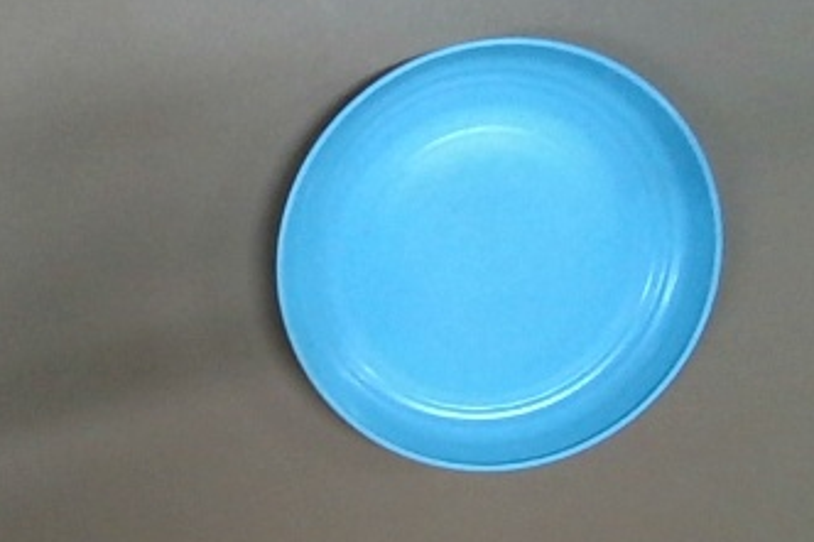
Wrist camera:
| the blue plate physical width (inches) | 7.8 |
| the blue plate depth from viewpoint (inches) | 17.2 |
